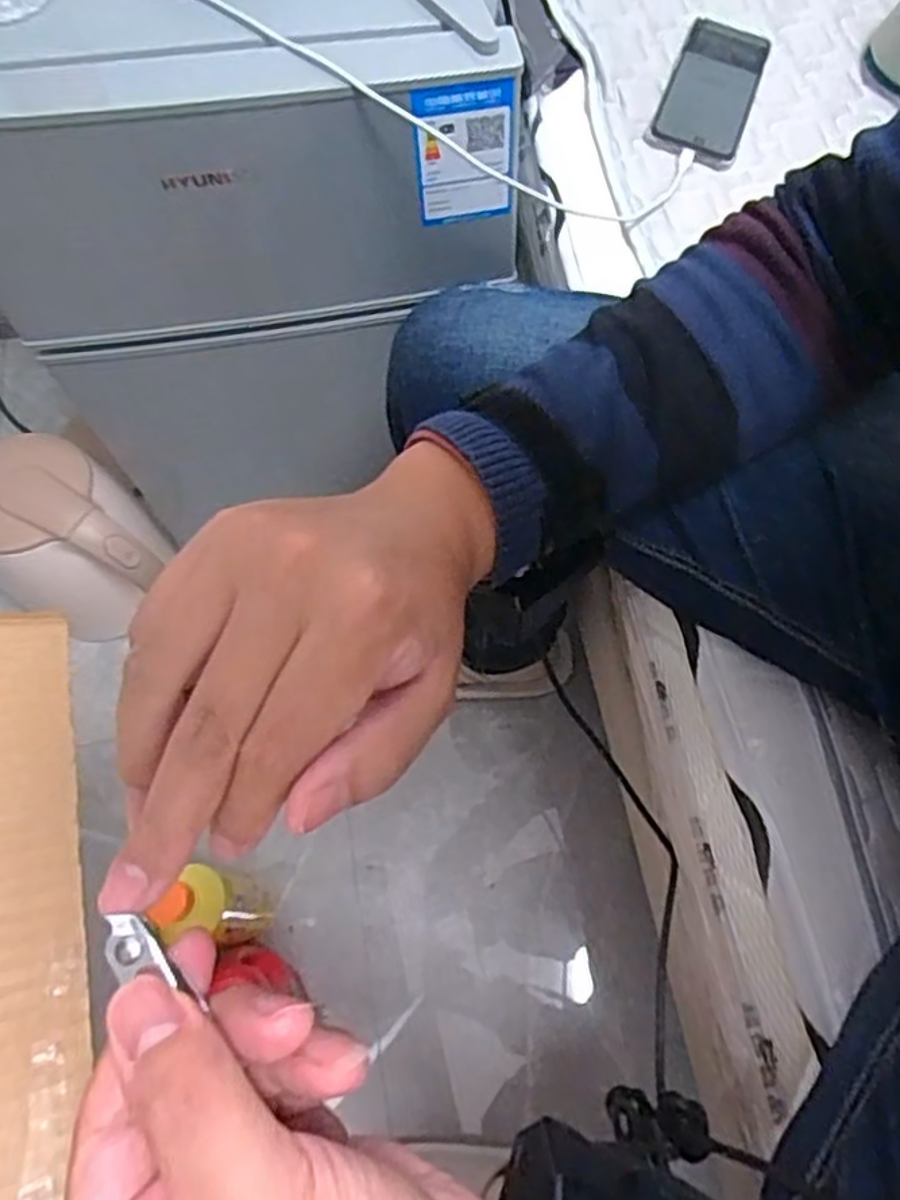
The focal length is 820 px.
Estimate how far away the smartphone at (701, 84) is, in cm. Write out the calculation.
Opposite edges: (741, 30), (695, 160)
Physical size parallel to the image plane ≈ 12.1 cm
Size in the image = √((741 − 695)² + (160 − 30)²) = 138 px
Depth = focal length × physical size ÷ size in the image = 820 × 12.1 ÷ 138 = 71.9 cm
